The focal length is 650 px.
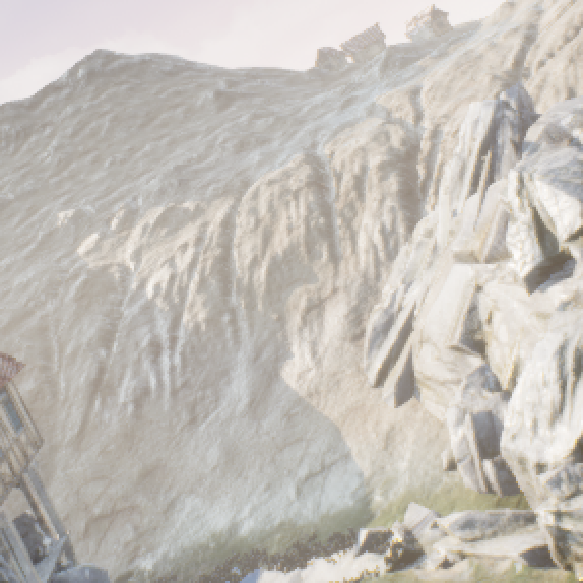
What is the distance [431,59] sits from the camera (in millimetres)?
72472

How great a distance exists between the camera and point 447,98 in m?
55.6

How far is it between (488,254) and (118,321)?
3337 centimetres

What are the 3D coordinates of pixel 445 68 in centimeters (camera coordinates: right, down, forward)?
(1424, -2129, 6202)

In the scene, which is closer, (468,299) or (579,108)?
(579,108)

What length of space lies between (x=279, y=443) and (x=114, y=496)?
10.4 metres

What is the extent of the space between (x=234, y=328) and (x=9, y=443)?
25815 mm

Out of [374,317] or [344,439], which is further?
[374,317]

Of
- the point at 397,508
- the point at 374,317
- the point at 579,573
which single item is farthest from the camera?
the point at 374,317

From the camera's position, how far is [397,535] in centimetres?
2824

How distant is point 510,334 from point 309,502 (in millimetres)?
12069

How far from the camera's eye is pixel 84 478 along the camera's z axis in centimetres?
4197

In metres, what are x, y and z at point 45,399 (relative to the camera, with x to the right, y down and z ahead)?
(-19.03, 8.14, 49.75)

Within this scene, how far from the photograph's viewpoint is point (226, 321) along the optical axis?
48.8m

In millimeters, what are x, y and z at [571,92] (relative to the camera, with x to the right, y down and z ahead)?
(16693, -12434, 41761)

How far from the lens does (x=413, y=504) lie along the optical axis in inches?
1171

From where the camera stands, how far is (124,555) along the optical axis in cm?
3571

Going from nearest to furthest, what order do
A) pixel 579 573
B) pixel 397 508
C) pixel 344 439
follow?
pixel 579 573 < pixel 397 508 < pixel 344 439

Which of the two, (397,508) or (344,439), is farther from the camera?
(344,439)

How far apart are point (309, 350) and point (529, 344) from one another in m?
16.7

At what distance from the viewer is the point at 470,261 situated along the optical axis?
3375cm

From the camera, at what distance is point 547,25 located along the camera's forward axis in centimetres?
5501

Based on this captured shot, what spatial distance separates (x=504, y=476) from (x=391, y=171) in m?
27.9
